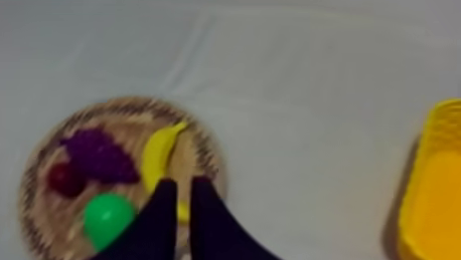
How wide does the small red fruit measure? Use a full sentence. From the image, the width of the small red fruit is estimated at 0.051m.
Tell me how far into the scene the basket at 459,233 sits, measured from the camera. Use a full sentence. From where the picture was taken, the basket at 459,233 is about 0.378m away.
Find which of the small red fruit and the round wooden board lies farther from the camera. Use a full sentence. Ranking the small red fruit and the round wooden board by depth, the farther comes out as the round wooden board.
